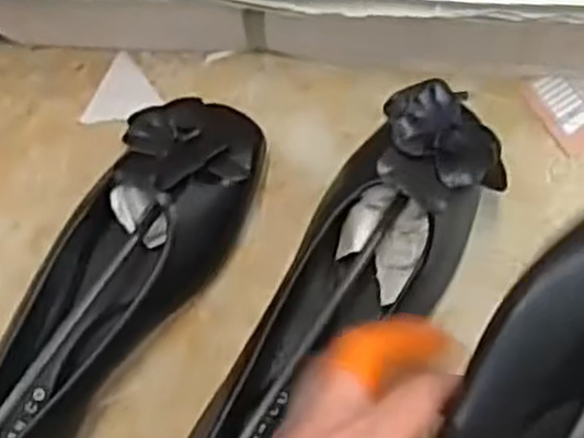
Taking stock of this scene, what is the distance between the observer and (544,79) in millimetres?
464

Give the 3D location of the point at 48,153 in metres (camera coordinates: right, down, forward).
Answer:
(-0.133, -0.035, 0.479)

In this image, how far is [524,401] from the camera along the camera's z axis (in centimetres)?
31.0

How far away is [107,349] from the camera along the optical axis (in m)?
0.403

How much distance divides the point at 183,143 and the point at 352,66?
0.375 feet

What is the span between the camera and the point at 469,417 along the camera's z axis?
0.314m

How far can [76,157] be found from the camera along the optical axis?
18.87 inches

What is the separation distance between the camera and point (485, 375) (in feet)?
1.032

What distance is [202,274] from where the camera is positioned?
1.439ft

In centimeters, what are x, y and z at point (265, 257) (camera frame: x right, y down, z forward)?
(-1.3, 2.1, 44.9)

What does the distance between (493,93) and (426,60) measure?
41mm

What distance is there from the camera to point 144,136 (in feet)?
1.383

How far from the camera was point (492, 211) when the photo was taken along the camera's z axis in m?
0.445

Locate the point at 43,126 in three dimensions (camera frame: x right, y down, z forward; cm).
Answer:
(-13.7, -5.0, 48.1)
